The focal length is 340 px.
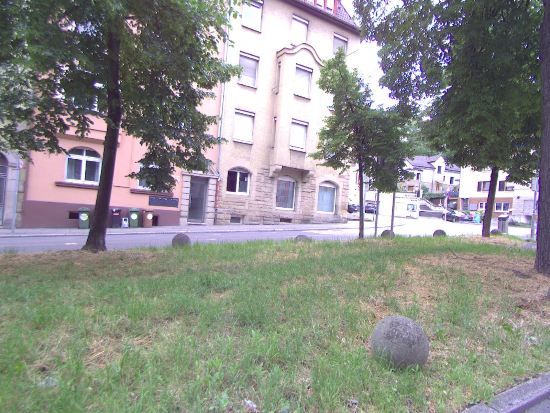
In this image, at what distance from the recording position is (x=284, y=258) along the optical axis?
23.0 feet

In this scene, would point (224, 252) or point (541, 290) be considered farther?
point (224, 252)

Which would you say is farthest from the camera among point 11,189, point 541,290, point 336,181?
point 336,181

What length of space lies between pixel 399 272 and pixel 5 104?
22.8 ft

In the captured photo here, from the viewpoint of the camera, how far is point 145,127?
228 inches

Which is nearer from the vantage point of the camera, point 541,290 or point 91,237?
point 541,290

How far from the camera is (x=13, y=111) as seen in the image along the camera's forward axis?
18.4ft

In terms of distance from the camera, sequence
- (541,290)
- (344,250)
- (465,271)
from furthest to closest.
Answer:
(344,250) → (465,271) → (541,290)

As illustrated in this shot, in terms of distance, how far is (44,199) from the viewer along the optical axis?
1465 centimetres

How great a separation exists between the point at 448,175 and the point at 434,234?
70.8 meters

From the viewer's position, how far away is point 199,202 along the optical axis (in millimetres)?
19712

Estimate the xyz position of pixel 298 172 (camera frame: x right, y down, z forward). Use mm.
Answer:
(1504, -2093, 22009)

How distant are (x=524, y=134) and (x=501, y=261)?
8518 millimetres

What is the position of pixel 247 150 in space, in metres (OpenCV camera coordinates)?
(-1.64, -3.20, 20.03)

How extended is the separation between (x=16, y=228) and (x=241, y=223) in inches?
420

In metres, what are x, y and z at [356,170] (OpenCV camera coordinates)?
(2.70, -1.15, 11.41)

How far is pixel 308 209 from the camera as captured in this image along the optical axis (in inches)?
887

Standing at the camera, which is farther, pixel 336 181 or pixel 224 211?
pixel 336 181

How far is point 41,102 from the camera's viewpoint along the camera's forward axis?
4.66 meters

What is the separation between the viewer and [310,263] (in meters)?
6.45

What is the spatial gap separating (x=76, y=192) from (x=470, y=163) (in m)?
15.5

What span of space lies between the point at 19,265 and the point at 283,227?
14.0 metres

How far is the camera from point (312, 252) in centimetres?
803
